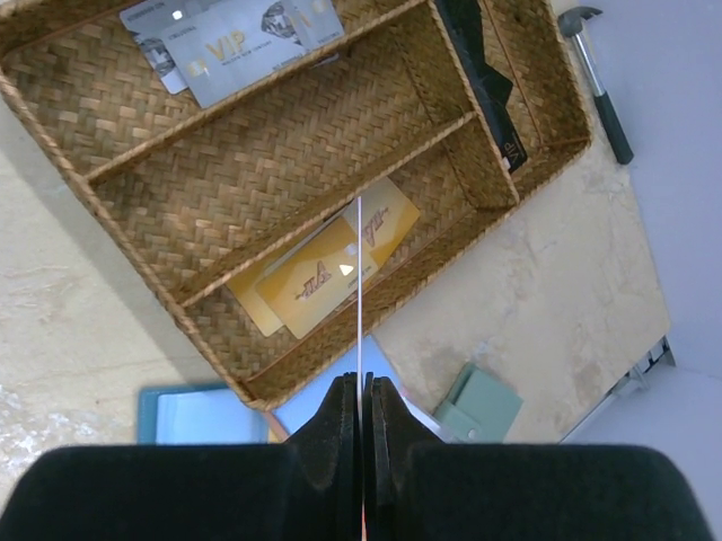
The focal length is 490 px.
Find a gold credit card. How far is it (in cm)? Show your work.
Pixel: (310, 284)
Opposite edges: (275, 314), (357, 247)
Size in pixels = √((357 - 275)² + (314 - 247)²) = 106 px
True size ≈ 8.1 cm
Depth = focal length × true size / size in pixels = 490 × 8.1 / 106 = 37.4 cm
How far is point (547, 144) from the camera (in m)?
0.453
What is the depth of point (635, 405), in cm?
59.3
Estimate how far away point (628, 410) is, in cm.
58.9
